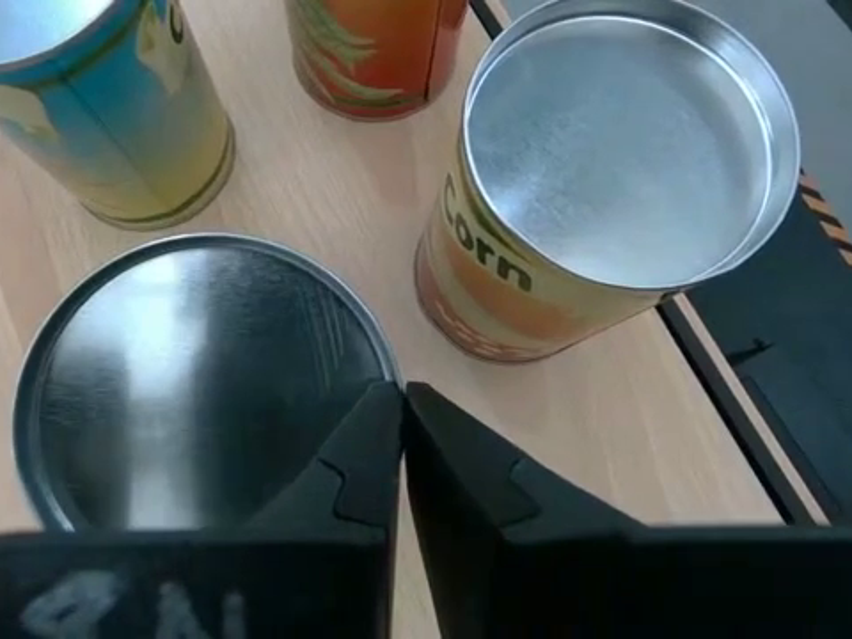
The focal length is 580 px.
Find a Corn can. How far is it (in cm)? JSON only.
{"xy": [609, 160], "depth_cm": 11.6}
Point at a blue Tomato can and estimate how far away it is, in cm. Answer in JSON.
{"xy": [201, 384], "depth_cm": 12.8}
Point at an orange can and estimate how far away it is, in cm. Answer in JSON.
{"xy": [370, 43], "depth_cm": 18.1}
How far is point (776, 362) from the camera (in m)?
0.610
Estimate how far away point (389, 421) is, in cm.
8.7
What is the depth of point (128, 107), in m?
0.155
